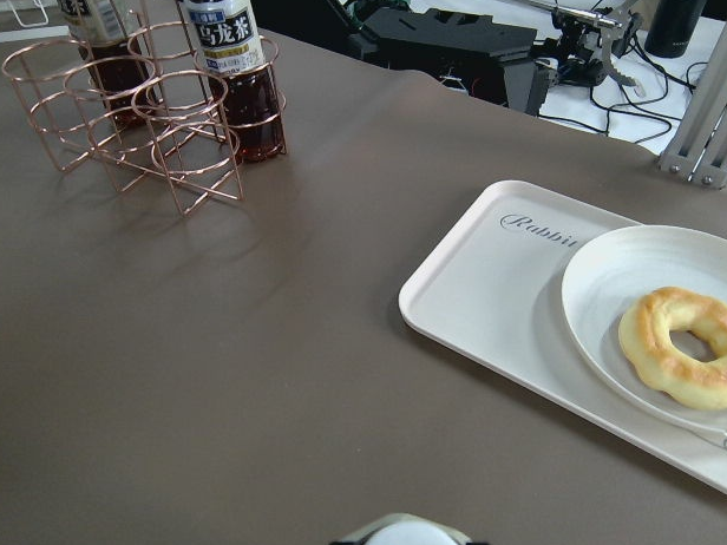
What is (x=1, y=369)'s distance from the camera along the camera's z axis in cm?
43.7

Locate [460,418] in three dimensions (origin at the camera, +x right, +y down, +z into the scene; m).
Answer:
(0.071, 0.106, 0.397)

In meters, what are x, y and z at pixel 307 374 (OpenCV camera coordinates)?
(-0.044, 0.080, 0.427)

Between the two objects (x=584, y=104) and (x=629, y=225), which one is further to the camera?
(x=584, y=104)

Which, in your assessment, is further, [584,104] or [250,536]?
[584,104]

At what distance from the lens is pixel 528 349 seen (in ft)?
1.43

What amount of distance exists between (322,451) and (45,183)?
17.75 inches

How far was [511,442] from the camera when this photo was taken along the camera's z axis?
0.38 m

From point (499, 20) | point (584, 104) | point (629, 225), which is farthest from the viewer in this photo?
point (499, 20)

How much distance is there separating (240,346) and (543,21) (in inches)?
37.65

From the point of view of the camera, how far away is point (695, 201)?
0.55m

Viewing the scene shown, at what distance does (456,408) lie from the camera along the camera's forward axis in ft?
1.32

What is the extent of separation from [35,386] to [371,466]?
27.0 centimetres

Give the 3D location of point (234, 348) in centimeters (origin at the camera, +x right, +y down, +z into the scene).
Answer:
(-10.5, 6.2, 44.5)

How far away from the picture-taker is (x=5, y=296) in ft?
1.61

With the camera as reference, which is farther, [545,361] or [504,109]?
[504,109]

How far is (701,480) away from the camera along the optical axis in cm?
35.6

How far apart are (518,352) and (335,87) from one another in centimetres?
45.3

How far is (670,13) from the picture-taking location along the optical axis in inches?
36.85

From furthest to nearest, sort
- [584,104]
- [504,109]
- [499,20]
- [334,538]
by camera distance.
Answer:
[499,20], [584,104], [504,109], [334,538]

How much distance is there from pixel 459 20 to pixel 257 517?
73.6 cm

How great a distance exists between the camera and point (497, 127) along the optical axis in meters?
0.65

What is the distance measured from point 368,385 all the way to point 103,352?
220mm
